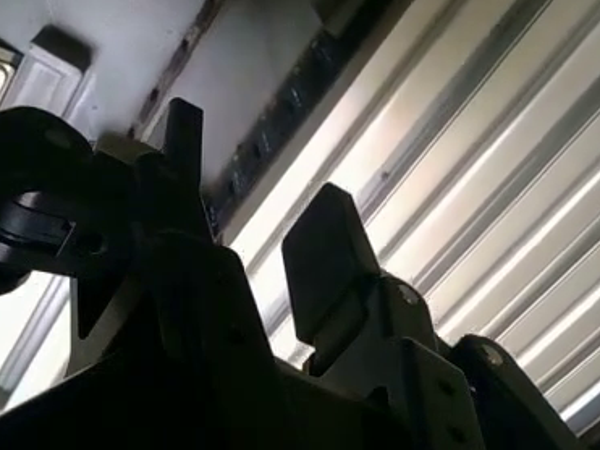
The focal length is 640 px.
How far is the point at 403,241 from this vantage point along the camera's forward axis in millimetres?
243

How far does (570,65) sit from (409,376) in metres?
0.155

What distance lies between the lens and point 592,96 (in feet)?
0.715

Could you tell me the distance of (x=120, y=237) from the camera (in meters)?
0.100

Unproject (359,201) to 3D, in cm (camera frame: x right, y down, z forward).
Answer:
(2.1, -0.9, 23.2)

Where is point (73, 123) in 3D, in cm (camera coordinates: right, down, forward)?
(-7.2, -3.2, 19.6)

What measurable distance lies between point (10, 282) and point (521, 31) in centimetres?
17.3

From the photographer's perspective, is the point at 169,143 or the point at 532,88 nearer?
the point at 169,143

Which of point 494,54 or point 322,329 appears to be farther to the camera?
point 494,54

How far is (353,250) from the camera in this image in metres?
0.132

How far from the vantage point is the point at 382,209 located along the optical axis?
0.769 feet

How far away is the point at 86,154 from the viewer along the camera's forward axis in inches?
4.07

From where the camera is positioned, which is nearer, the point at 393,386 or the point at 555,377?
the point at 393,386

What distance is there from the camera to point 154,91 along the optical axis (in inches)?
7.79

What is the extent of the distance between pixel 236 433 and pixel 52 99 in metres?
0.148

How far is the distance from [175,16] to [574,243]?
16.8 cm

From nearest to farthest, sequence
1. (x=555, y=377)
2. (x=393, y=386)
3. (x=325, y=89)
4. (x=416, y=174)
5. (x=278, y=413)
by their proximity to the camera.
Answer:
(x=278, y=413) → (x=393, y=386) → (x=325, y=89) → (x=416, y=174) → (x=555, y=377)

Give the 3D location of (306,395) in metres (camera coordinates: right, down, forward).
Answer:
(0.001, 0.022, 0.085)

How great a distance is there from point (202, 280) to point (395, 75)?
0.139 meters

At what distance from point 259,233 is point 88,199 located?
0.462 ft

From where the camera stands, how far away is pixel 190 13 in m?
0.182

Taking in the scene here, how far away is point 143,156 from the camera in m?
0.114

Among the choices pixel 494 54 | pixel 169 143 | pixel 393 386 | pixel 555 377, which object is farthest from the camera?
pixel 555 377
